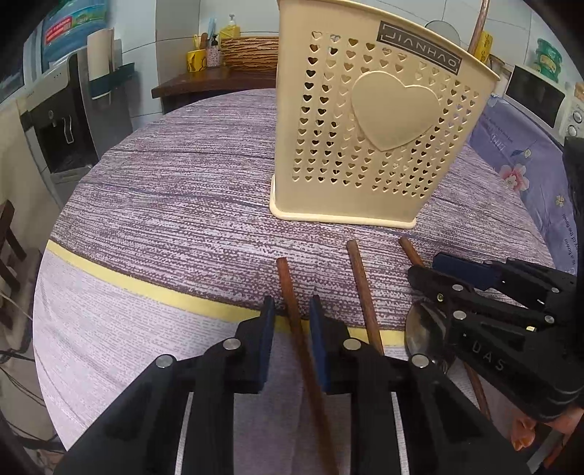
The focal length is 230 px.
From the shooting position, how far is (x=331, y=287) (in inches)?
5.57

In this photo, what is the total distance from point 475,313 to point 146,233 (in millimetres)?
221

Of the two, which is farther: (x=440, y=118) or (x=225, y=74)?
(x=225, y=74)

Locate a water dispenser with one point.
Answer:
(62,124)

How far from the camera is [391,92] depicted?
90 mm

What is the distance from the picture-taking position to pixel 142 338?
10.4 centimetres

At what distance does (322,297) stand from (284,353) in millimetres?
43

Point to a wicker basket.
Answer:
(252, 51)

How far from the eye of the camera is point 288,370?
10.7cm

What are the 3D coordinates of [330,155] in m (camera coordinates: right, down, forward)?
(0.024, -0.056, 0.131)

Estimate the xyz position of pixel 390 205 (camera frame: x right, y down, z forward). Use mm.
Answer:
(77, -31, 164)

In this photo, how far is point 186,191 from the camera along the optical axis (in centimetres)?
18.3

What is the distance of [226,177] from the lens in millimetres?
198

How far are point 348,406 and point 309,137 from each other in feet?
0.501

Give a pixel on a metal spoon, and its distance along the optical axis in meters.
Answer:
(423, 333), 0.116 meters

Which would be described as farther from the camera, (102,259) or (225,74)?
(225,74)

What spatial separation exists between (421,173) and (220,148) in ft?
0.686

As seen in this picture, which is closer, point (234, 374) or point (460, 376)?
point (234, 374)

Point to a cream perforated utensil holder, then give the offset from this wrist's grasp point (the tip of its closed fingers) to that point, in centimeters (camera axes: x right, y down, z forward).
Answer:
[372, 132], offset (4.7, -10.0, -1.9)

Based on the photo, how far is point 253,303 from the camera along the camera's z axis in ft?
0.426

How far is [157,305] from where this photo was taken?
0.119 metres
